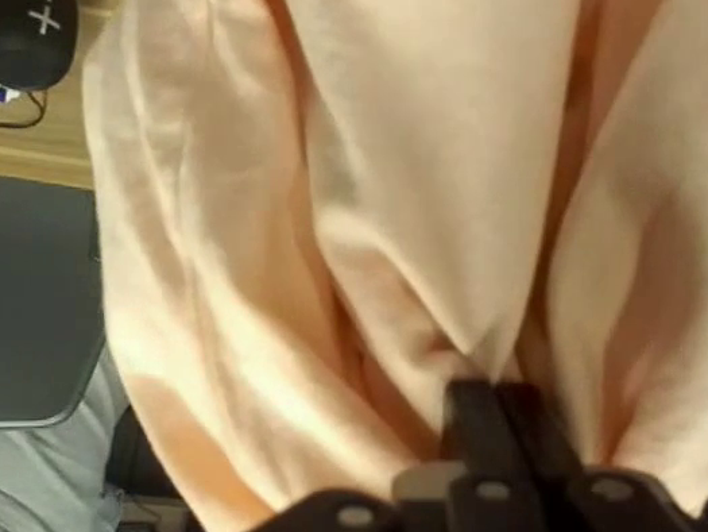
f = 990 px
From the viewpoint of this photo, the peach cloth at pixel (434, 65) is 16.7 centimetres away.
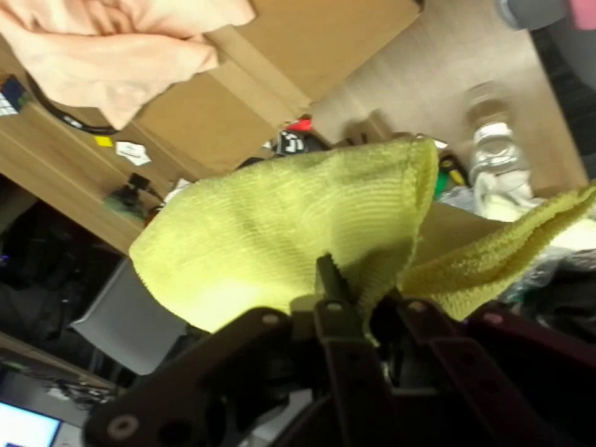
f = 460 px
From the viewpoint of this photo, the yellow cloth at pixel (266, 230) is 17.9 centimetres away.
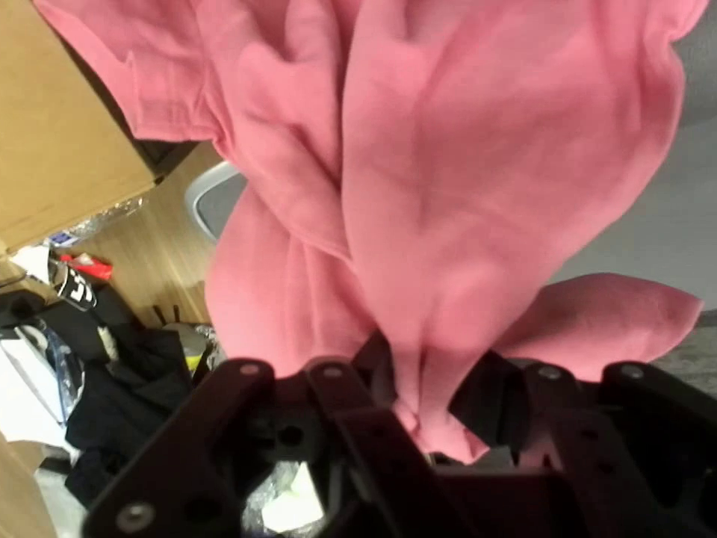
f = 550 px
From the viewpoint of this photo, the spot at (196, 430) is 9.9 centimetres away.
